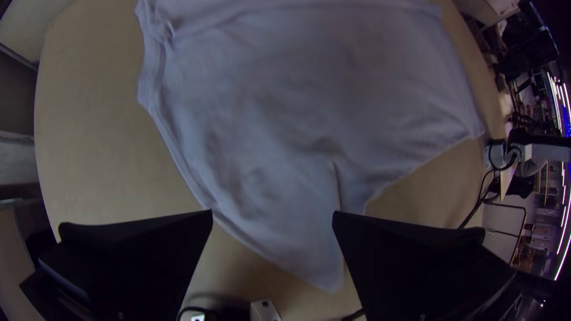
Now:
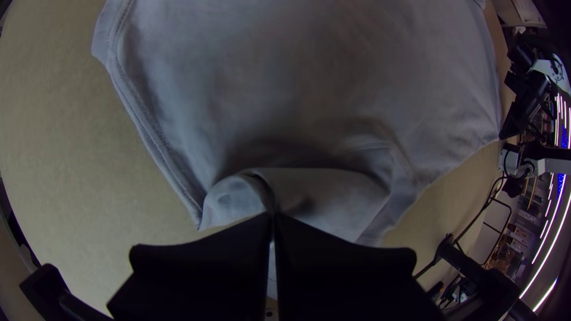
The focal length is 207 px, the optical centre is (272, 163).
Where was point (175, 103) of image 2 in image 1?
[193, 135]
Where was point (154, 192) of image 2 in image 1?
[178, 193]
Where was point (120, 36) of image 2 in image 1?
[156, 91]
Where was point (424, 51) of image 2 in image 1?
[368, 79]
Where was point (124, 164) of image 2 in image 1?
[158, 174]
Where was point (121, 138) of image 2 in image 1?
[157, 157]
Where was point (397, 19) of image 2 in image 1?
[340, 60]
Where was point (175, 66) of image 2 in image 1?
[192, 113]
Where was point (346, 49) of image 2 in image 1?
[298, 92]
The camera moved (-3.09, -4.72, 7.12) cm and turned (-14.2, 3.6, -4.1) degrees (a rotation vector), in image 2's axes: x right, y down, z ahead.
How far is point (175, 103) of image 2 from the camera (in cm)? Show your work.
Same point in image 1: (193, 135)
Lens distortion: too large to triangulate
Depth ~ 11.6 cm
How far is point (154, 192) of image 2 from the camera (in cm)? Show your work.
Same point in image 1: (178, 193)
Lens distortion: too large to triangulate
Depth ~ 13.0 cm
